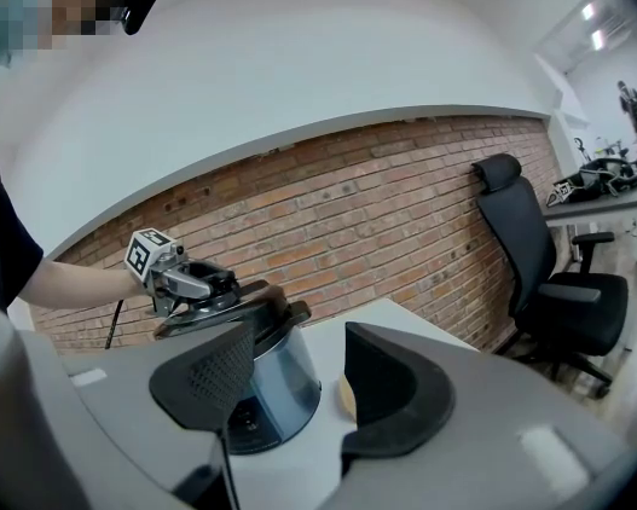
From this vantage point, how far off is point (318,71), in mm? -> About 502 millimetres
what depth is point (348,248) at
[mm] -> About 688 millimetres
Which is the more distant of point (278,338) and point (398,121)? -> Point (398,121)
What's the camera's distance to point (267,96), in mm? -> About 487 millimetres
